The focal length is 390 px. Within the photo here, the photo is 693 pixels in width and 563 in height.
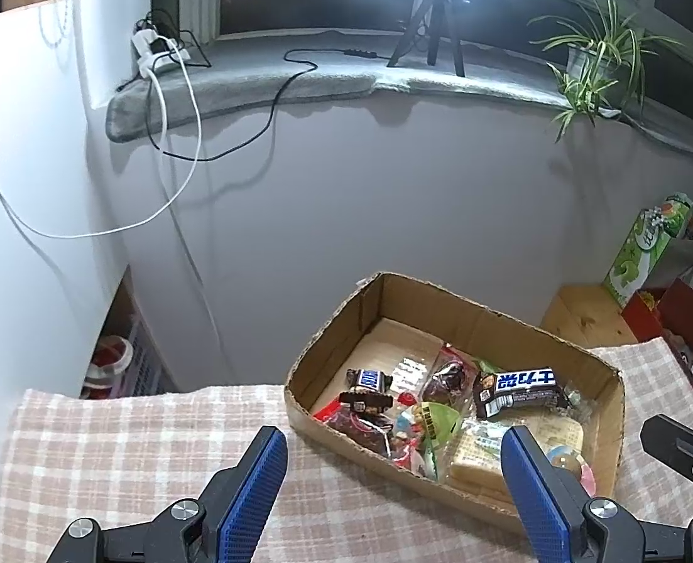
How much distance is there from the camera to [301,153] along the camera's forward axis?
602 mm

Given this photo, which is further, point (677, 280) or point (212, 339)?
point (212, 339)

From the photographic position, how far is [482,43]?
1120mm

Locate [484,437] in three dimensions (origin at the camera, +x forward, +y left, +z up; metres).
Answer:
(0.267, -0.105, -0.119)

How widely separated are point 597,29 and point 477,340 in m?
0.69

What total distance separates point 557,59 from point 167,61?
3.117 ft

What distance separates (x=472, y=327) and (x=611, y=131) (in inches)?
22.22

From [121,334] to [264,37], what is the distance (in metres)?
0.94

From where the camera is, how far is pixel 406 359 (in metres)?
0.36

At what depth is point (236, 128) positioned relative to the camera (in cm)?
56.0

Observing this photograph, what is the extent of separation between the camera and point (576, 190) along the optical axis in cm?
67.5

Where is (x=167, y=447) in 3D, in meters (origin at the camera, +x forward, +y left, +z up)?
(0.291, 0.162, -0.139)

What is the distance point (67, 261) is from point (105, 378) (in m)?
0.27

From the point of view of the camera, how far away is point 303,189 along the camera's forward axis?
25.39 inches

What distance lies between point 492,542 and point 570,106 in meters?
0.68

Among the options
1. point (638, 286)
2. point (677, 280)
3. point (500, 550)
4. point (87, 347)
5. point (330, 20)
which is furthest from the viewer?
point (330, 20)

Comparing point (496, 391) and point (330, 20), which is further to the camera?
point (330, 20)

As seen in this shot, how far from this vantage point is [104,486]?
25.6 cm

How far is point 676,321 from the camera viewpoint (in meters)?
0.62

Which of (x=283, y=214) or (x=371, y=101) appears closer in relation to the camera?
(x=371, y=101)

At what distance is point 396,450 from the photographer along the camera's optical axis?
262 mm

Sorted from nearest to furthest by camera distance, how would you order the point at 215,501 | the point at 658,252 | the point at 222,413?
1. the point at 215,501
2. the point at 222,413
3. the point at 658,252

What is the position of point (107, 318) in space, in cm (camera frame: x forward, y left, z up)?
(69.5, 50.1, -5.9)
